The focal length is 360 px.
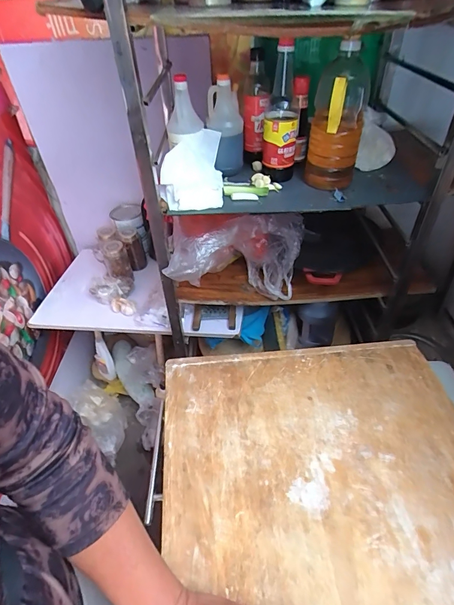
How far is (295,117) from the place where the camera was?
2.486 ft

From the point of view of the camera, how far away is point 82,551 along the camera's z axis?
344 millimetres

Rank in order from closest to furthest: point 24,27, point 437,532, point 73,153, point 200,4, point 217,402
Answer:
1. point 437,532
2. point 217,402
3. point 200,4
4. point 24,27
5. point 73,153

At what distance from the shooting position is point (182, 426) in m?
0.57

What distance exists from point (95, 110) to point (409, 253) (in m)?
1.05

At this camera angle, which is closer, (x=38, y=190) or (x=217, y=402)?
(x=217, y=402)

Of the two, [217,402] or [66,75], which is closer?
[217,402]

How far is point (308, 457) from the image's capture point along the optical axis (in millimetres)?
530

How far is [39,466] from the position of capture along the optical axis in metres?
0.33

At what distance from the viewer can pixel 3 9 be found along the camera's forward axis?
38.38 inches

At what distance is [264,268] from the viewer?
1.03 m

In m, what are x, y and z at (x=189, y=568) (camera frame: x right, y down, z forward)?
(-0.046, 0.325, 0.434)

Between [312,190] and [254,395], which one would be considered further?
[312,190]

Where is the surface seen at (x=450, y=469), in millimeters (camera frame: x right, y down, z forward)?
(322, 241, 511)

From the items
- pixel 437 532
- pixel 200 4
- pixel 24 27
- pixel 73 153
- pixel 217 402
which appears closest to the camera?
pixel 437 532

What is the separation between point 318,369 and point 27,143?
119.5 cm

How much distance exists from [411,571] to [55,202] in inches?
57.00

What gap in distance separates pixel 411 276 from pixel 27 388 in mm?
1087

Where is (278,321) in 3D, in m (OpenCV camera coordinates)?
(0.177, 0.067, 1.228)

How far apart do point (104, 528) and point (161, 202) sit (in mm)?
630

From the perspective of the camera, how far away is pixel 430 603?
0.41 metres

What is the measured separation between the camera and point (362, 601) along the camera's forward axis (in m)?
0.41

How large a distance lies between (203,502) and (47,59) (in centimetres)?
122.3
